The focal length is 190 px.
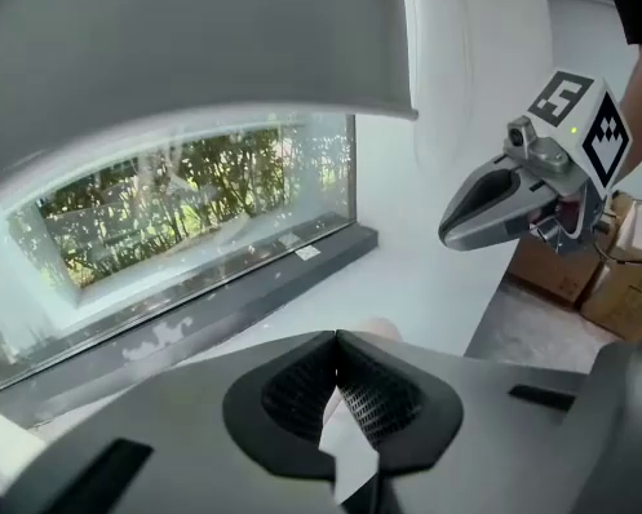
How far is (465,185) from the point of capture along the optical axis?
0.163 m

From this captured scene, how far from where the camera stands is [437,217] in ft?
1.106

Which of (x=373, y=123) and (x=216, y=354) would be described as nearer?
(x=216, y=354)

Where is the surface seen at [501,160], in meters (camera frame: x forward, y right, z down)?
(0.130, 0.175, -0.090)

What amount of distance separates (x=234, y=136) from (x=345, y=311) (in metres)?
0.421

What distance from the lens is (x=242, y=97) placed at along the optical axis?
0.114m

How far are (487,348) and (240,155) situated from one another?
41.19 inches

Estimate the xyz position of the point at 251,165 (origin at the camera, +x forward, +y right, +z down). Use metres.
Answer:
(0.404, -0.161, -0.204)

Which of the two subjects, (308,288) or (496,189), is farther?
(308,288)

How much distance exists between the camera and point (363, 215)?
48.5cm

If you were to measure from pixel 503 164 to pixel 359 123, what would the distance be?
0.335 meters

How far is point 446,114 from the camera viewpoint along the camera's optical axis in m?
0.236

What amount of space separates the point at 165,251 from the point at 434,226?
1.860 ft

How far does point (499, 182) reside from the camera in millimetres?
132

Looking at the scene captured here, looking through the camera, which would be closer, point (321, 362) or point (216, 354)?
point (321, 362)

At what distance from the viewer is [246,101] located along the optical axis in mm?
116

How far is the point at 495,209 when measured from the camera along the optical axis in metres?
0.122
